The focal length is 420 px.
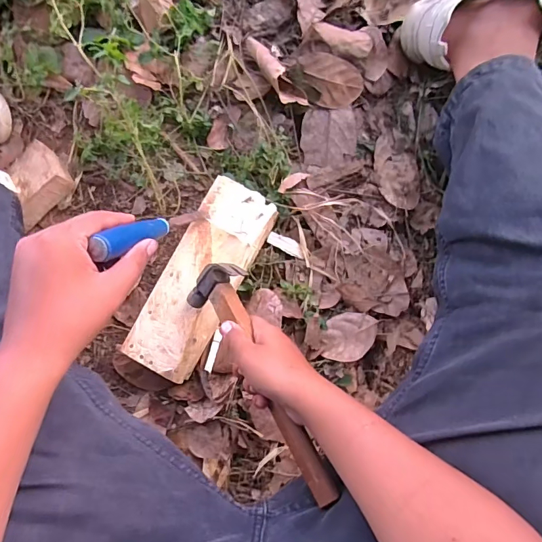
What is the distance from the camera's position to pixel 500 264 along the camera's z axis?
1.304 ft

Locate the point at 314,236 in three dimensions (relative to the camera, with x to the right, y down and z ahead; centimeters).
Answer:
(6.2, -4.9, 60.4)

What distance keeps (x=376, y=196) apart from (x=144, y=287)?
36.4cm

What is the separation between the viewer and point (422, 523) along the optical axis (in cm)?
29.0

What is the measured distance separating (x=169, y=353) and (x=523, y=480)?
0.399 meters

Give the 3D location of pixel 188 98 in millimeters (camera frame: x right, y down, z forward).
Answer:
(-120, -251, 614)

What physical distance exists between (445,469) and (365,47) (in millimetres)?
523

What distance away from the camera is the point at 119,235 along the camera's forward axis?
0.351 m

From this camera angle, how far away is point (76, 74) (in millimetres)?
615

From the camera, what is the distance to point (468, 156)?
18.04 inches

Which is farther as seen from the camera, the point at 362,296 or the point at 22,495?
the point at 362,296

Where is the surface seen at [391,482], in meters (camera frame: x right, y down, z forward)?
(0.089, 0.157, 0.312)

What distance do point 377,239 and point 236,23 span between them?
367 mm

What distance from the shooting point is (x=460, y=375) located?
372mm

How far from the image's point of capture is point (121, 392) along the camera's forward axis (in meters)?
0.624

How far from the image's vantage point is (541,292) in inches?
13.91

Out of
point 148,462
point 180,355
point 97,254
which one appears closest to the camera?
point 97,254

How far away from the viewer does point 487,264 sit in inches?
16.17

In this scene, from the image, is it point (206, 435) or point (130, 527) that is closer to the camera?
point (130, 527)

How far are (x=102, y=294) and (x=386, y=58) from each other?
494 mm

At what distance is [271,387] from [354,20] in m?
0.532

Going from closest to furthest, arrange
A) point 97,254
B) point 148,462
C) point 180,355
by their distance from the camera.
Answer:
point 97,254
point 148,462
point 180,355

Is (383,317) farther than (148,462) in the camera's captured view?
Yes
